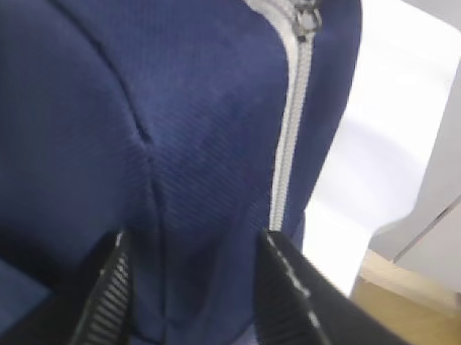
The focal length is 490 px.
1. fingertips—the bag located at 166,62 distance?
That's about 2.1 in.
